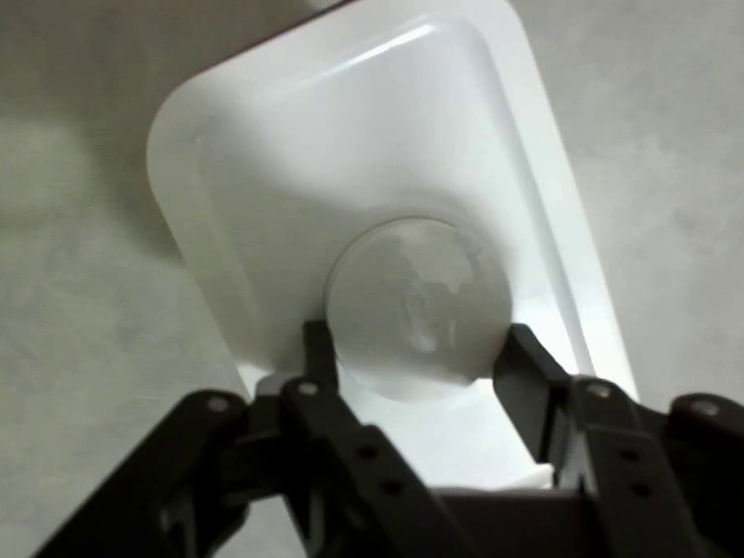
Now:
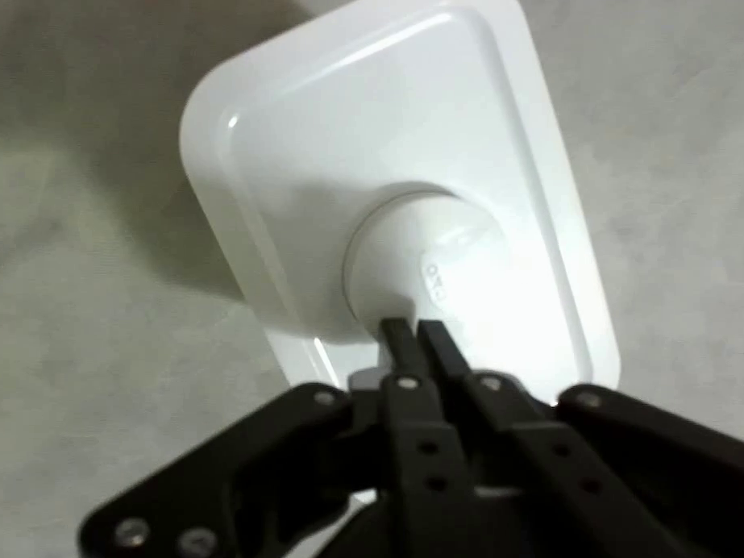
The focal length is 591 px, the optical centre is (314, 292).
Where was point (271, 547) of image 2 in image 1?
on the gripper
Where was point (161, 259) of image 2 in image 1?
hidden
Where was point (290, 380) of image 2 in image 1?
moved
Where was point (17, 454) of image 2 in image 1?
[93, 413]
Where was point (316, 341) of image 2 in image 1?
moved
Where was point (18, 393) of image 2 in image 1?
[95, 357]
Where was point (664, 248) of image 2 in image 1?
[733, 243]
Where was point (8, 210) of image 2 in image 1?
[90, 192]
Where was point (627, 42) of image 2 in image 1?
[699, 29]
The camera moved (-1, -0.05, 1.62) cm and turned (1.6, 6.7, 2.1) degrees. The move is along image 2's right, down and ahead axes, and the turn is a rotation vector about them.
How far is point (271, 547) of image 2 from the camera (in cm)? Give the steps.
Match in image 1: it moves with the camera, so can't triangulate
Depth by eye ≈ 10.6 cm
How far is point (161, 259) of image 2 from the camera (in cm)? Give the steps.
Match in image 1: hidden, so can't triangulate
Depth by eye ≈ 33.4 cm
